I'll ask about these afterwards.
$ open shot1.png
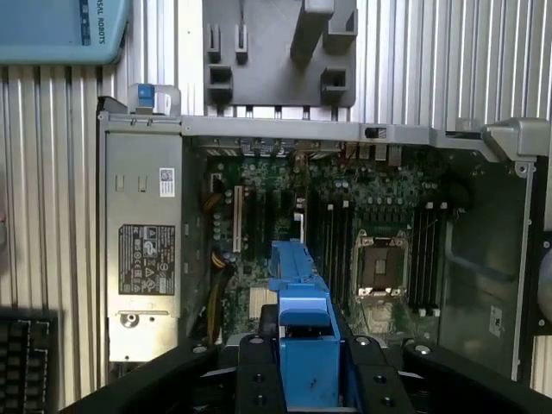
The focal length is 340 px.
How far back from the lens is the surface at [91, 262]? 471 millimetres
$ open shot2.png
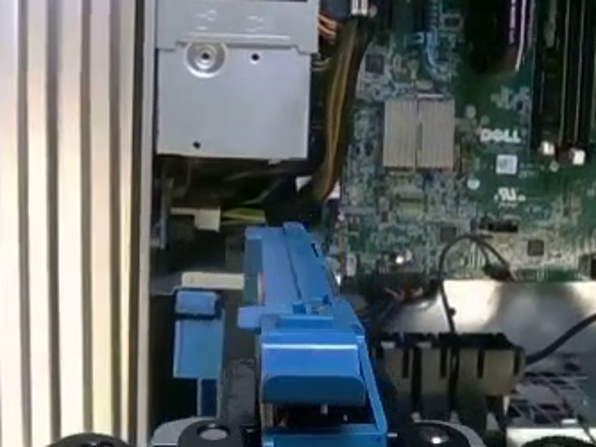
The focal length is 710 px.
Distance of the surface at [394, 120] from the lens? 434 millimetres
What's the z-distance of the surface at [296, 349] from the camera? 129 millimetres
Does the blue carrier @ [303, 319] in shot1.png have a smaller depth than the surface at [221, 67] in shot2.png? yes
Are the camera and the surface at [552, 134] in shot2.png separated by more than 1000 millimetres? no
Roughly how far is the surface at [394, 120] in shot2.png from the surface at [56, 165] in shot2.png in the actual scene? 217 millimetres
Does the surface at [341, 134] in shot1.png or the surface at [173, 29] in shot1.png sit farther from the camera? the surface at [173, 29] in shot1.png
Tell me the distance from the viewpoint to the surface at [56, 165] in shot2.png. 444 millimetres
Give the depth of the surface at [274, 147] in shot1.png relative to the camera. 365 millimetres
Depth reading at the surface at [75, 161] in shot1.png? 457 millimetres
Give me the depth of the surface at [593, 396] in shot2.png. 433 millimetres
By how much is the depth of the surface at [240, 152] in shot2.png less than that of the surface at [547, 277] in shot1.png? 198 millimetres
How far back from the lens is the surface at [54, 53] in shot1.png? 412 millimetres
